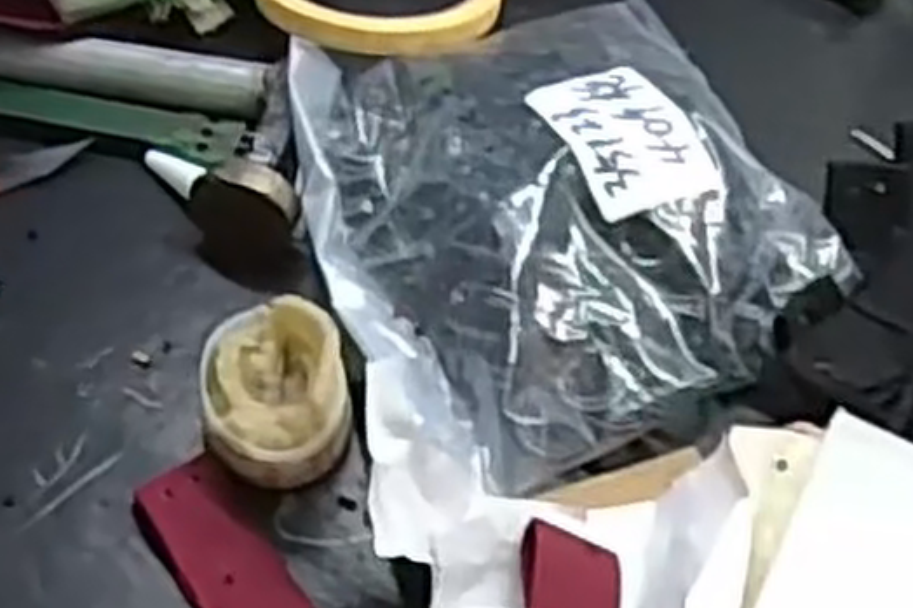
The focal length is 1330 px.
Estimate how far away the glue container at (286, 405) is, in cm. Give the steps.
Endpoints: (283, 294), (283, 490)
Actual span ≈ 5.6 cm
Span in the image = 490 - 294 = 196 px
Distance from the camera = focal length × actual span / span in the image = 1330 × 5.6 / 196 = 38.0 cm
